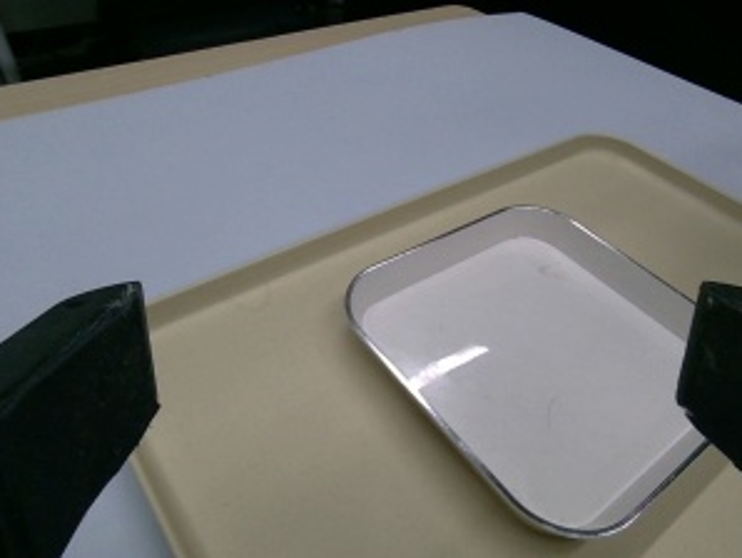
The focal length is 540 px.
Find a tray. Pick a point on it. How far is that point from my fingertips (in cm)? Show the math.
Where the fingertips would meet: pixel (426, 308), depth ≈ 11.2 cm
Tray: pixel (519, 325), depth ≈ 27.3 cm
Ahead = object depth - fingertip depth = 27.3 - 11.2 = 16.1 cm
Right of the fingertips ≈ 6.1 cm
Down from the fingertips ≈ 1.1 cm
Straight-line distance = √(ahead² + right² + down²) = √(16.1² + 6.1² + 1.1²) = 17.3 cm
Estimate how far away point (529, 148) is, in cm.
40.3
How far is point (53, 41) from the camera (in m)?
1.72
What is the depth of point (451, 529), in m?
0.20
